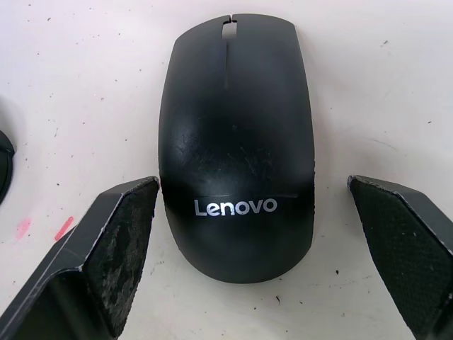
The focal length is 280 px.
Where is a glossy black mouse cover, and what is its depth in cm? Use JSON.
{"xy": [236, 148], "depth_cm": 9.0}
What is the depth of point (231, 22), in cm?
11.3
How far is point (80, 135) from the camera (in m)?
0.132
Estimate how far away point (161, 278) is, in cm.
10.7
